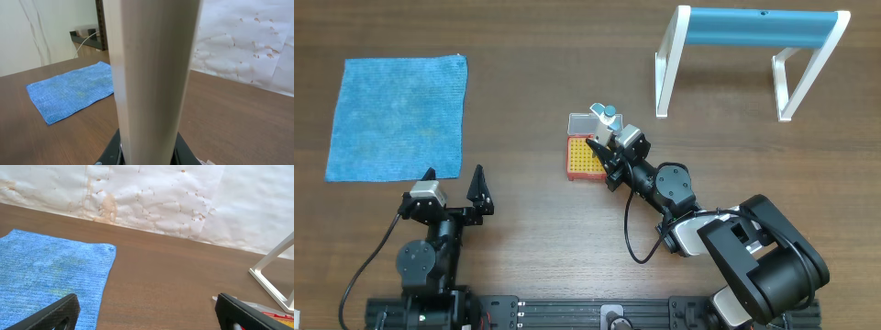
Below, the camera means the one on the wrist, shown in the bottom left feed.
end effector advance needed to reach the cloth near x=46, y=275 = 16.9cm
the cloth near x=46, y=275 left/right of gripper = left
